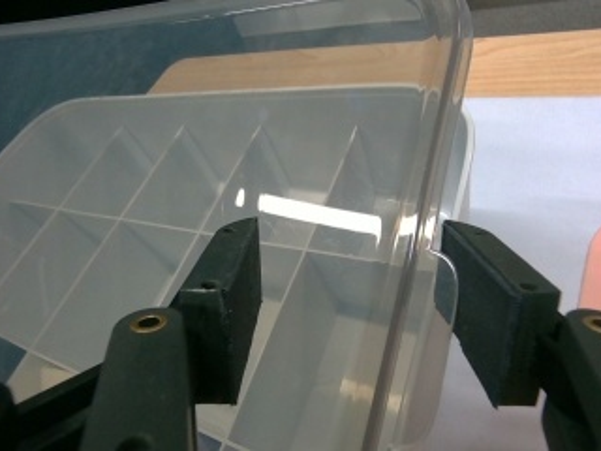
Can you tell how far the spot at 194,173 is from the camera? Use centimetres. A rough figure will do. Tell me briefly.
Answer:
26 cm or so.
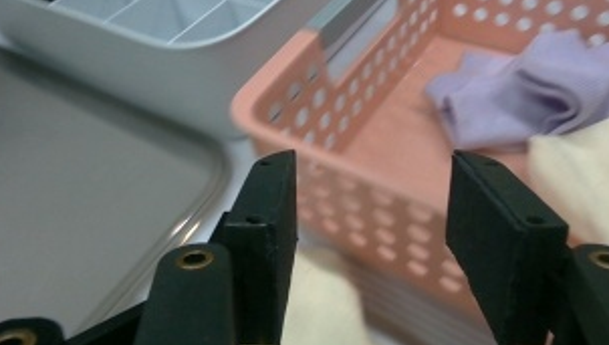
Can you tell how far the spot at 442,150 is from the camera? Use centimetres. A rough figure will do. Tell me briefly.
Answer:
25 cm or so.
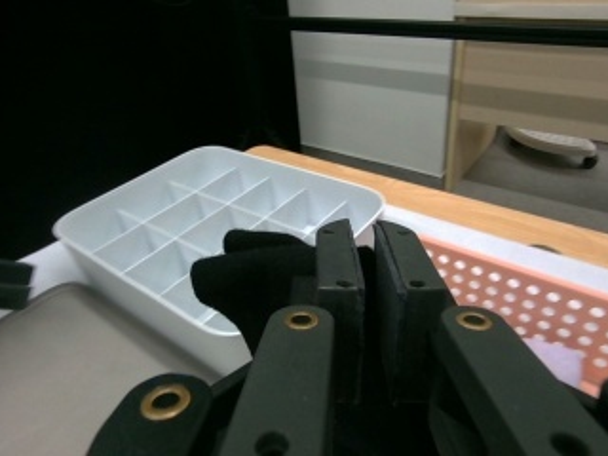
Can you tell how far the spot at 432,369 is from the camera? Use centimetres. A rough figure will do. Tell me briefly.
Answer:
7 cm or so.
